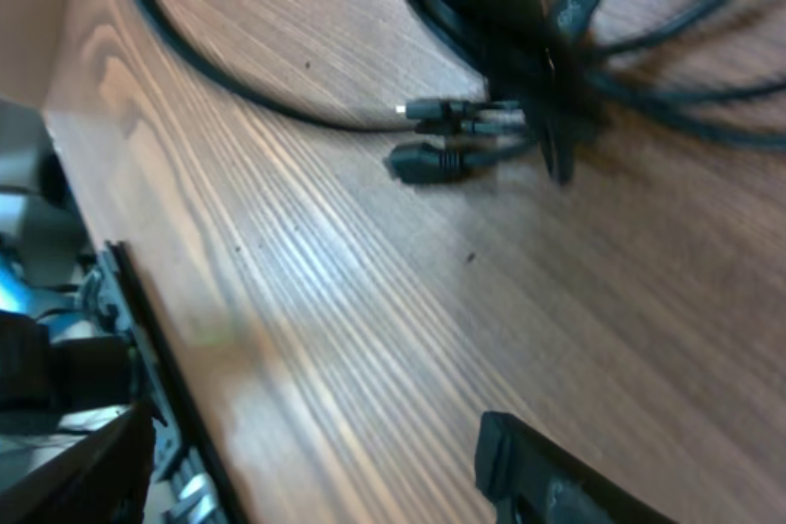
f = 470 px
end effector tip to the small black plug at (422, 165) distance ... 7in.
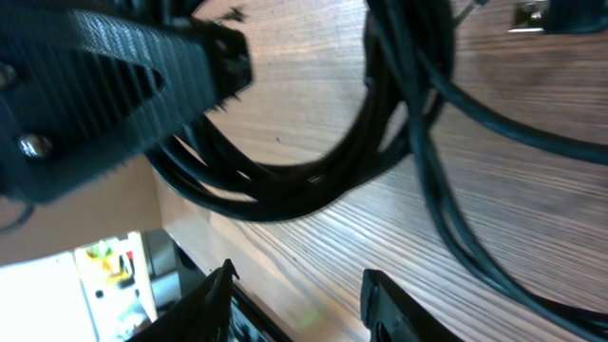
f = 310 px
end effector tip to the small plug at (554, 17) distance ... 6in.
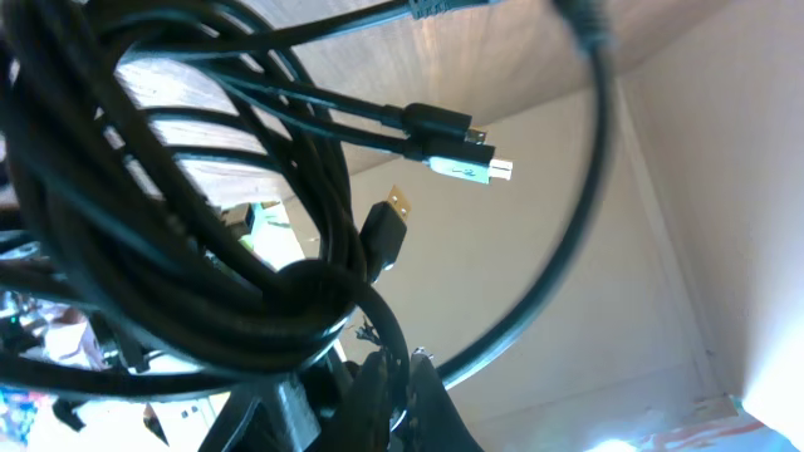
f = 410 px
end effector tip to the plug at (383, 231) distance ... 2in.
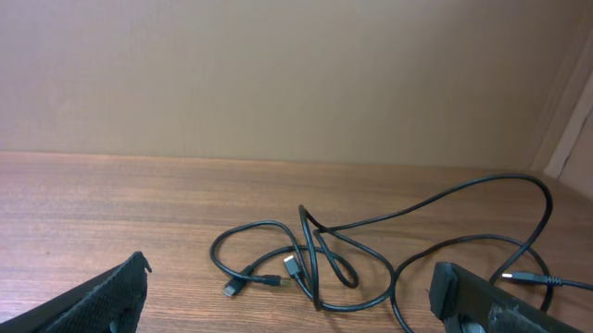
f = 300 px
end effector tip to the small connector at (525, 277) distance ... 15in.
